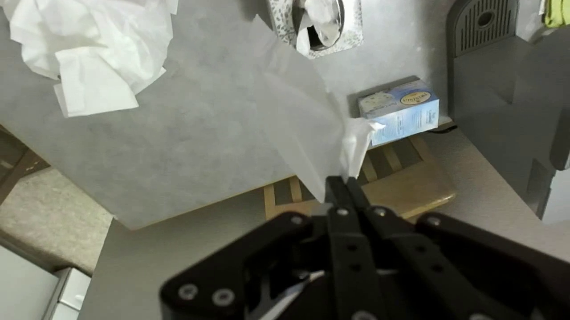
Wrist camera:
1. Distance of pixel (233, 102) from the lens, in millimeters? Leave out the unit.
647
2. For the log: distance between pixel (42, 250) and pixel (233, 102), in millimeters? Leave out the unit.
2332
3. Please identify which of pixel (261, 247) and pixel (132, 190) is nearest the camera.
pixel (261, 247)
